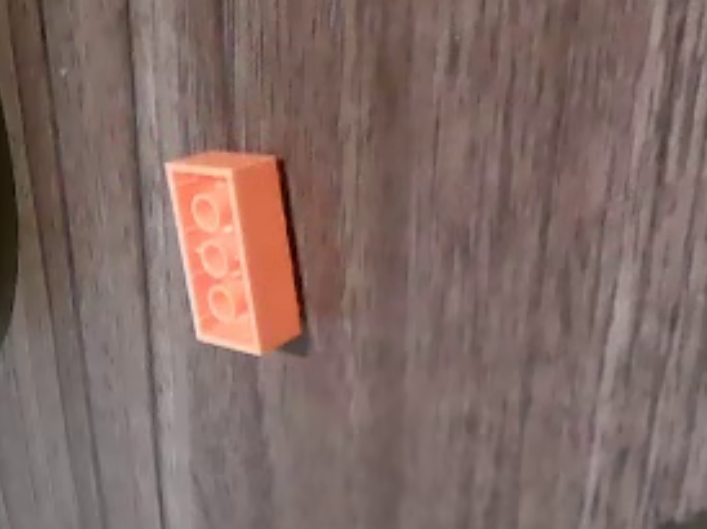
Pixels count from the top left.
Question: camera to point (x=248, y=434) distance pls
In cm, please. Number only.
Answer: 19.8

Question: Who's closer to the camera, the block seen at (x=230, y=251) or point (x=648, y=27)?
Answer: point (x=648, y=27)

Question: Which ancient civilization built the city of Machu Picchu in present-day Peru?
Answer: Machu Picchu was built by the Inca civilization.

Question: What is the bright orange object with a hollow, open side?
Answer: A toy building brick.

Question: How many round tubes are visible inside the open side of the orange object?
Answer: Three tubes.

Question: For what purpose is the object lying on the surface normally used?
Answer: It is normally connected to similar pieces in order to build toy models and structures.

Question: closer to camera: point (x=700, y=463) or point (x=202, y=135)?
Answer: point (x=700, y=463)

